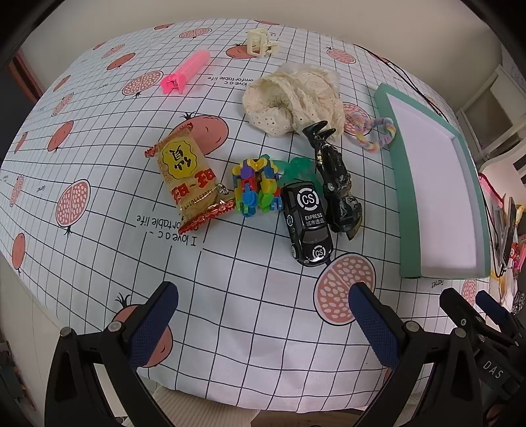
[request] To turn away from the rainbow scrunchie, should the wrist camera pan right or left?
[reply] left
[request] A caption banner slides in from one edge of the photo. From which edge, bottom or top, must it come to cover the black toy car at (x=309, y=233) before the rainbow scrunchie?
[reply] bottom
[request] Would a gripper entering from the left border of the photo reach the rainbow scrunchie sooner than one entering from the right border?
[reply] no
